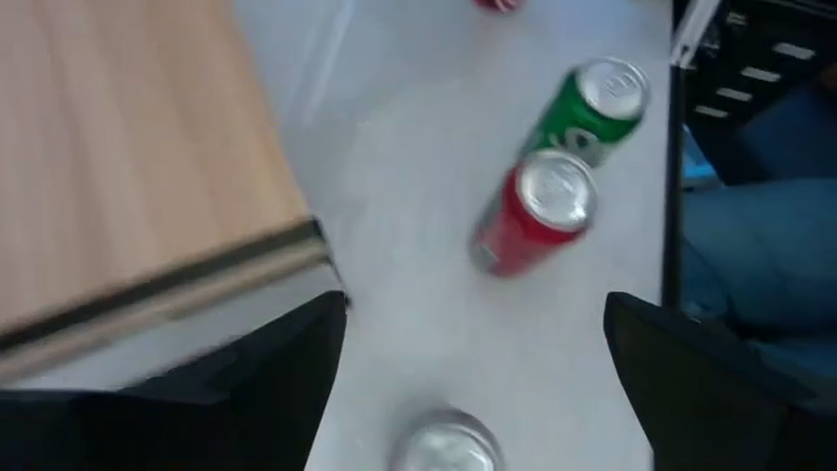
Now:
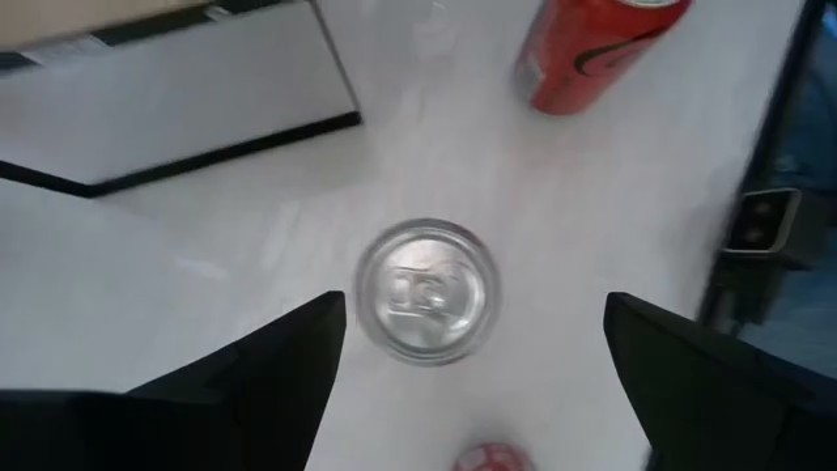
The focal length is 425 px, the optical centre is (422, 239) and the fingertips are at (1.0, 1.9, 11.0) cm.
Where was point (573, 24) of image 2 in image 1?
[513, 232]
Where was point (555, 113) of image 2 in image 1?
[506, 276]
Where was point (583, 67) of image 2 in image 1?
[525, 256]
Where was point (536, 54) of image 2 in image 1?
[489, 245]
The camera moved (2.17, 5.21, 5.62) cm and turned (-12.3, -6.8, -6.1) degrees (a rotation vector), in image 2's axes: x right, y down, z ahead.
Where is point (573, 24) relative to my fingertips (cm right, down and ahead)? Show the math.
Same point in image 1: (513, 232)
Lens distortion: small
Corrected for the turn = (513, 232) rotated by (12.3, 6.8, 6.1) degrees = (576, 150)
Disparity in y = 150 - 24 = 126 px
Pixels from centre = 150 - 239 = -89 px
Depth = (focal length * move down - pixels from centre * move ahead) / disparity = (425 * 5.21 - (-89) * 5.62) / 126 = (2214.25 - (-500.18)) / 126 = 2714.43 / 126 = 21.5 cm
Right of the camera = (x - centre x) * depth / focal length = (573 - 422) * 21.5 / 425 = 7.6 cm
Down from the camera = (y - centre y) * depth / focal length = (24 - 239) * 21.5 / 425 = -10.9 cm
Offset = (right, down, depth) - fingertips = (7.6, -10.9, 21.5) - (1.0, 1.9, 11.0) = (6.6, -12.8, 10.5) cm
Between the fingers? no
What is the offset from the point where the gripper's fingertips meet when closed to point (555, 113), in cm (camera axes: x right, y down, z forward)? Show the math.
Same point in image 1: (506, 276)
Lens distortion: small
Corrected for the turn = (506, 276) rotated by (12.3, 6.8, 6.1) degrees = (561, 196)
Disparity in y = 196 - 113 = 83 px
Pixels from centre = 196 - 239 = -43 px
Depth = (focal length * move down - pixels from centre * move ahead) / disparity = (425 * 5.21 - (-43) * 5.62) / 83 = (2214.25 - (-241.66)) / 83 = 2455.91 / 83 = 29.6 cm
Right of the camera = (x - centre x) * depth / focal length = (555 - 422) * 29.6 / 425 = 9.3 cm
Down from the camera = (y - centre y) * depth / focal length = (113 - 239) * 29.6 / 425 = -8.8 cm
Offset = (right, down, depth) - fingertips = (9.3, -8.8, 29.6) - (1.0, 1.9, 11.0) = (8.3, -10.7, 18.6) cm
Between the fingers? no
